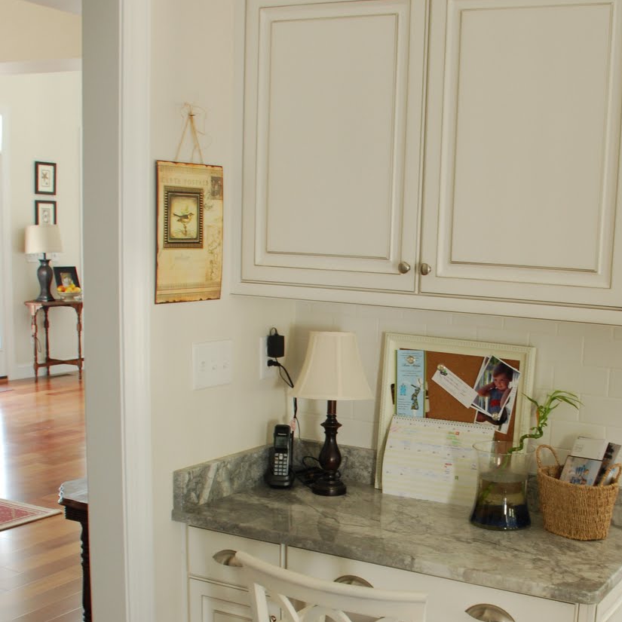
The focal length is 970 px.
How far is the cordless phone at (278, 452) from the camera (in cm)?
288.3
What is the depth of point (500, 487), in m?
2.57
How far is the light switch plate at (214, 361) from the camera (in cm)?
270.9
